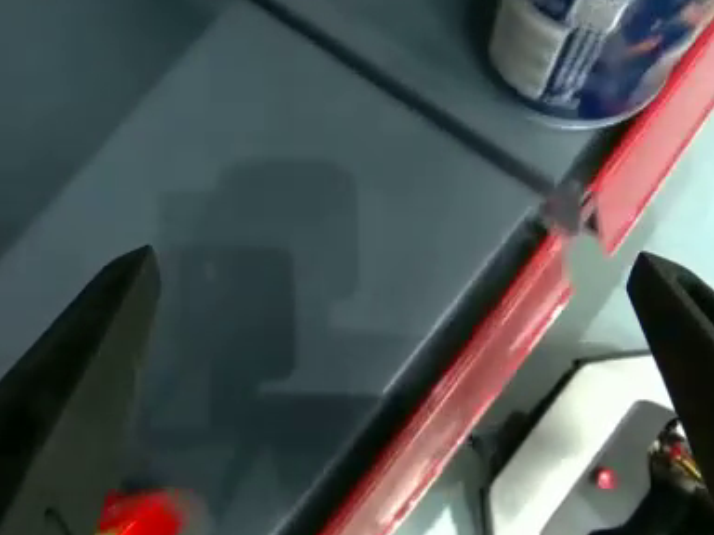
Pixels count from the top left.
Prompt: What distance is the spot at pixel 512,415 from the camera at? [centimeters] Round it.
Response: Around 95 cm

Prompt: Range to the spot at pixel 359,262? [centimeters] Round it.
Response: Around 20 cm

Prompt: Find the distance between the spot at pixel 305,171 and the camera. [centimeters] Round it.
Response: Around 21 cm

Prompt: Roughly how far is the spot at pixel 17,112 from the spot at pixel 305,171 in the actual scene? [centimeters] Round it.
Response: Around 11 cm

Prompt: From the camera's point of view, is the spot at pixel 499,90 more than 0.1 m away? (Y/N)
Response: Y

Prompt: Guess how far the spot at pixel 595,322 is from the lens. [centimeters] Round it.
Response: Around 104 cm

